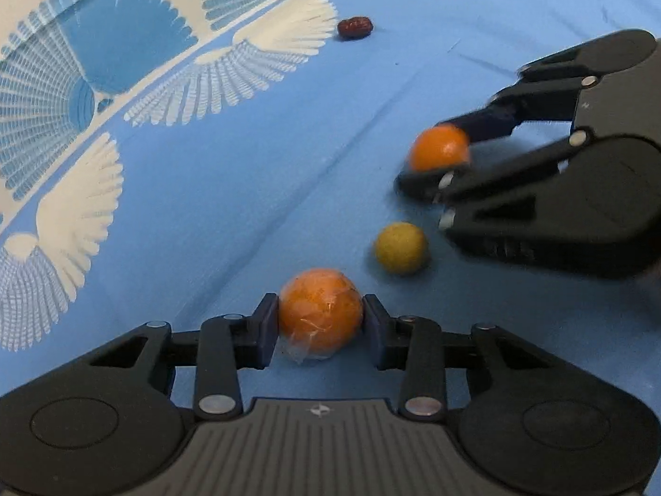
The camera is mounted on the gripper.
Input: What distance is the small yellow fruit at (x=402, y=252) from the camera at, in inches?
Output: 6.3
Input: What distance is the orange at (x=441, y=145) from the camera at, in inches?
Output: 6.7
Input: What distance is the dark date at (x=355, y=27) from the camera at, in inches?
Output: 11.4
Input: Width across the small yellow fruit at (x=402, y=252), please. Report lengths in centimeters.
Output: 2.6
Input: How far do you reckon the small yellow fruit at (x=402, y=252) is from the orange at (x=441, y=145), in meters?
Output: 0.059
